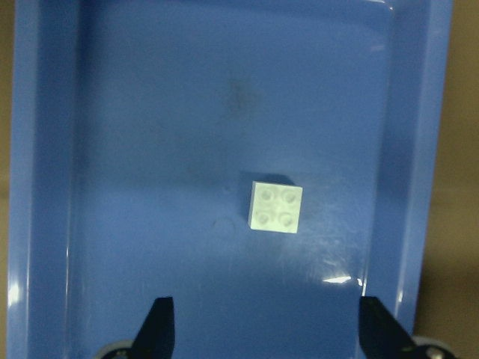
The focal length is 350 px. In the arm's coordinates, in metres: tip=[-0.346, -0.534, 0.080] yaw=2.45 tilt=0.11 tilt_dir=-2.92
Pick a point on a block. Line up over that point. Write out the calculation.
Block: at (275, 206)
Going straight down, the gripper lands at: (250, 256)
Offset right in the picture ≈ 0.014 m
Offset up in the picture ≈ 0.039 m
Picture right, in the arm's axes = (cos(yaw), sin(yaw)) = (cos(2.45), sin(2.45)) = (-0.770, 0.638)
Picture up, in the arm's axes = (-sin(yaw), cos(yaw)) = (-0.638, -0.770)
Move = offset right × picture right + offset up × picture up = 0.014 × (-0.770, 0.638) + 0.039 × (-0.638, -0.770) = (-0.036, -0.021) m
New position = tip + move = (-0.346, -0.534) + (-0.036, -0.021) = (-0.382, -0.555) m
Length of the move = √((-0.036)² + (-0.021)²) = 0.042 m
Lined up before moving (within 0.02 m)? 0.042 ≥ 0.02, so no
